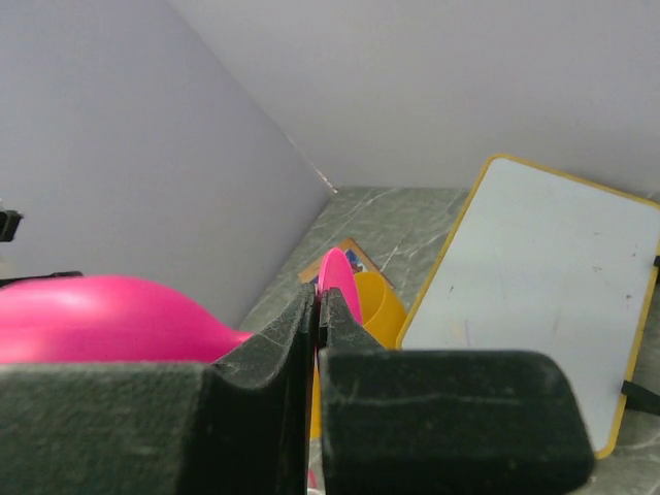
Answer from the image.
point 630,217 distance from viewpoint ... 0.46 metres
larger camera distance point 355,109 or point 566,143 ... point 355,109
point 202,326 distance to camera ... 0.19 metres
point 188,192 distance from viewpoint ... 0.80 metres
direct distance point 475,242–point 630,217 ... 0.18 metres
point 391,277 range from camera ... 0.69 metres
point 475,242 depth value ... 0.46 metres
